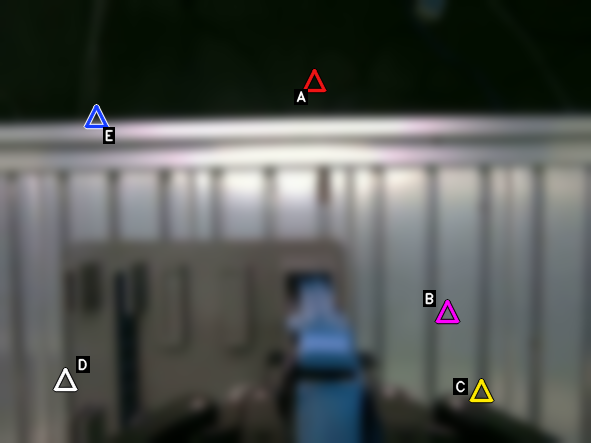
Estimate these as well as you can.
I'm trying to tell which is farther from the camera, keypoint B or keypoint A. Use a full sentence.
As for keypoint B and keypoint A, the farther away is keypoint A.
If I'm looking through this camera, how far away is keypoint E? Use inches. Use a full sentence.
Keypoint E has a depth from the camera of 43.9 in.
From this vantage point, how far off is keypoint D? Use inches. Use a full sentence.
The camera is separated from keypoint D by 11.1 in.
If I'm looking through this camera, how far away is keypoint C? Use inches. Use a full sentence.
From the lens, keypoint C is about 10.9 in away.
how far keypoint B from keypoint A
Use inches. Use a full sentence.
The straight-line distance between keypoint B and keypoint A is 37.8 in.
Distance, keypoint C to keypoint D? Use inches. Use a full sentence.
The distance of keypoint C from keypoint D is about 12.7 in.
